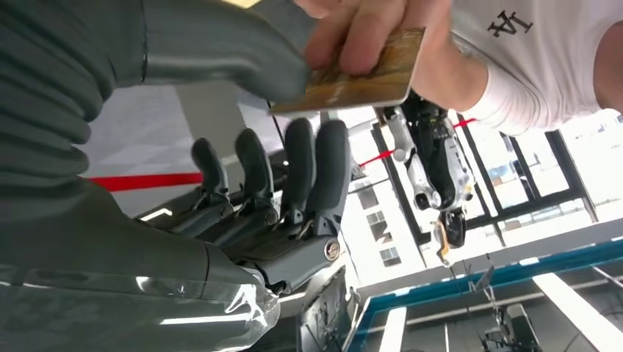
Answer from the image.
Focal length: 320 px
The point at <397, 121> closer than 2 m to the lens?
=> yes
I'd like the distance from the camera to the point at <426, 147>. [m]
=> about 1.52 m
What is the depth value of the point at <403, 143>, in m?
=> about 1.49 m
